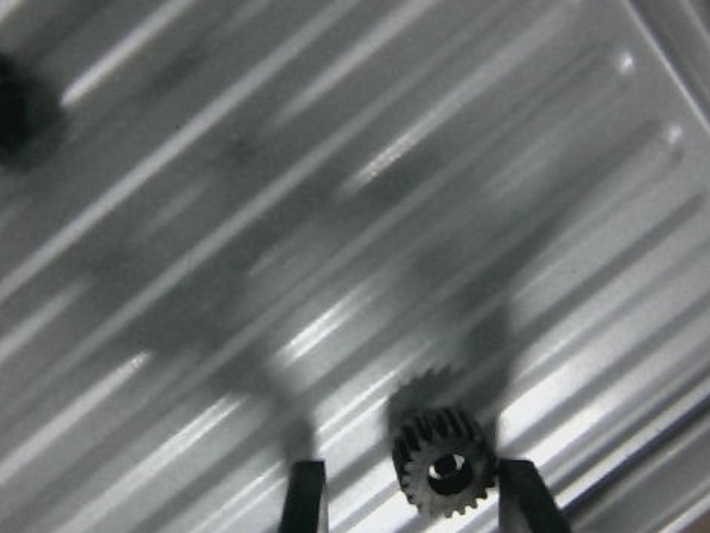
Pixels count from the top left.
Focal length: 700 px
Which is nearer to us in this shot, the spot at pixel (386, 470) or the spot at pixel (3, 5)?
The spot at pixel (3, 5).

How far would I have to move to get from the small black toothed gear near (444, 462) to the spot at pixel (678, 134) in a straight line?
My estimate is 9.0 centimeters.

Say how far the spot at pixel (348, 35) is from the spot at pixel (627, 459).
It comes to 11.8 centimeters.

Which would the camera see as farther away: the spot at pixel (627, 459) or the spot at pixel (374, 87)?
The farther one is the spot at pixel (627, 459).

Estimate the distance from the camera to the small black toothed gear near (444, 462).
It's roughly 16.0 centimeters from the lens.

